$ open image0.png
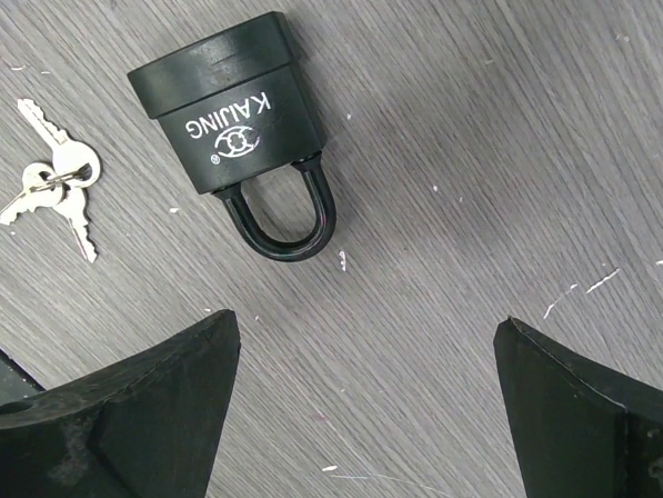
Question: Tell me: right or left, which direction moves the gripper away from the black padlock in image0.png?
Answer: right

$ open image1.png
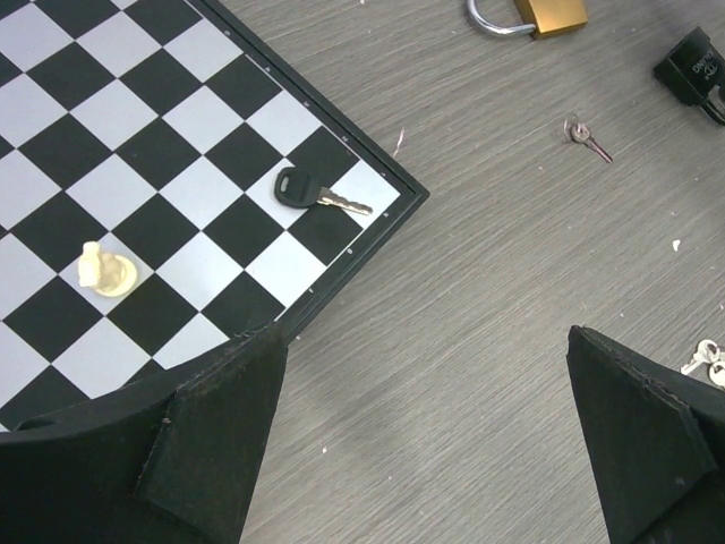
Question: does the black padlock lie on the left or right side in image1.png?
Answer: right

